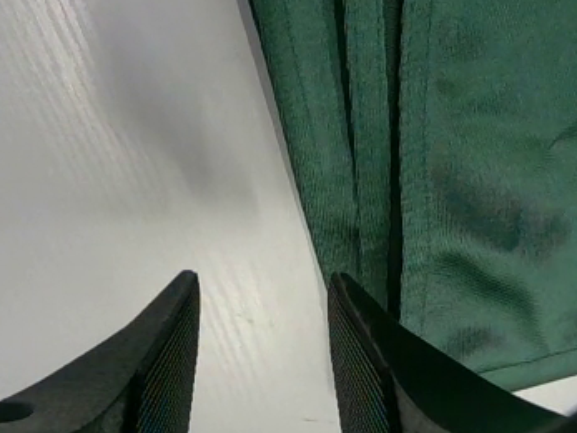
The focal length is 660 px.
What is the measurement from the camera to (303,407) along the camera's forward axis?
23.4cm

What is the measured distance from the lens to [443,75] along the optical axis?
0.149m

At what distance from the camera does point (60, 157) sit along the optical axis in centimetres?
15.1

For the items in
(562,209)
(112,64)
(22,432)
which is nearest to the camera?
(22,432)

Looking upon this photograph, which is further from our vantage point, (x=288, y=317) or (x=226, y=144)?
(x=288, y=317)

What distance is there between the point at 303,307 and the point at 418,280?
0.118 feet

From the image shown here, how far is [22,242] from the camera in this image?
0.166 metres

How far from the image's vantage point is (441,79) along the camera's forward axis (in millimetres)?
150

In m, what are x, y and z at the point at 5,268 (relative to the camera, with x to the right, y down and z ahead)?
(-0.075, 0.014, 0.171)

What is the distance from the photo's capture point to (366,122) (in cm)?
15.4

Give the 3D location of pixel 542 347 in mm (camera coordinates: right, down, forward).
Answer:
(83, 42, 214)

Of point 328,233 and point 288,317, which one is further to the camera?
point 288,317

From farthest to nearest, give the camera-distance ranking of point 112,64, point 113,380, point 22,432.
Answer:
point 112,64, point 113,380, point 22,432

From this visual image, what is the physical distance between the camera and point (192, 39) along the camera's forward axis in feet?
0.449

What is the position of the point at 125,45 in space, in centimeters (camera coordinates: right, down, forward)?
(-3.4, -3.6, 13.6)

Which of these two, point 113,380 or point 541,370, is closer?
point 113,380

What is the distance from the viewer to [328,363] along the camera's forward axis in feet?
0.720

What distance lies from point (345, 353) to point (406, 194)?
0.059 metres

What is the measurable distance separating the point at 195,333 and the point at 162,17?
6.5 centimetres

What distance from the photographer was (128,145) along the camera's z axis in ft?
0.499

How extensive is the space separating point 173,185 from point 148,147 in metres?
0.013

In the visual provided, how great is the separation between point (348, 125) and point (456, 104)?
0.085 ft

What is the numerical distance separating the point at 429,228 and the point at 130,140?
8.0 centimetres
